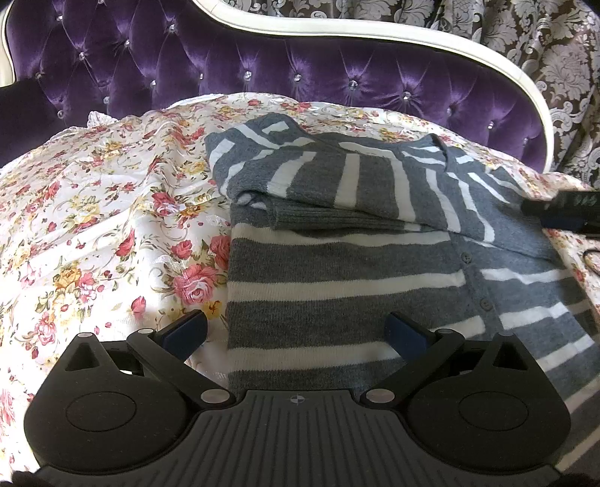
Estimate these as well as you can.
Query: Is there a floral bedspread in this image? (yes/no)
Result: Yes
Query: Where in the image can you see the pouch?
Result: The camera can't see the pouch from here.
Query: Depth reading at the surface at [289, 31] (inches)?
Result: 15.3 inches
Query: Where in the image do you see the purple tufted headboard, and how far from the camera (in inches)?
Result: [262, 67], 16.5 inches
